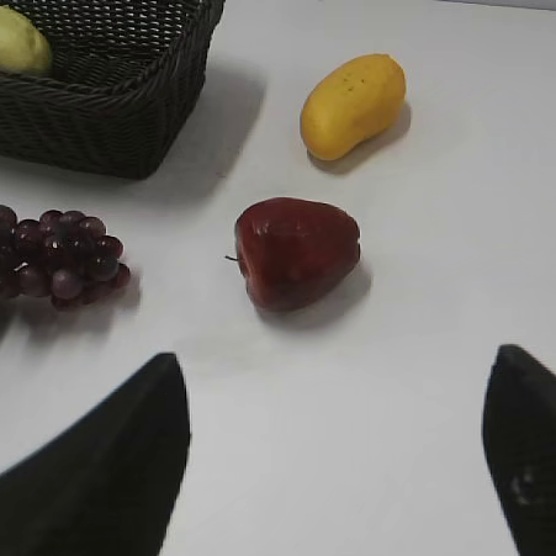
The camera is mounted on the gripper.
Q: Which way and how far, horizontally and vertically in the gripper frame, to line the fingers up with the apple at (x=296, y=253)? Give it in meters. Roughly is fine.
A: Shift 0.02 m left and 0.07 m down.
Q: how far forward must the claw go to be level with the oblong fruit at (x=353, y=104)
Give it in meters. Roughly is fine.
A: Something like 0.41 m.
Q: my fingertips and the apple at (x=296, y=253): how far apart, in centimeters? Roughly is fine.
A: roughly 26 cm
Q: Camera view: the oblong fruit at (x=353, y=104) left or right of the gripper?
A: Right, judging by the image.
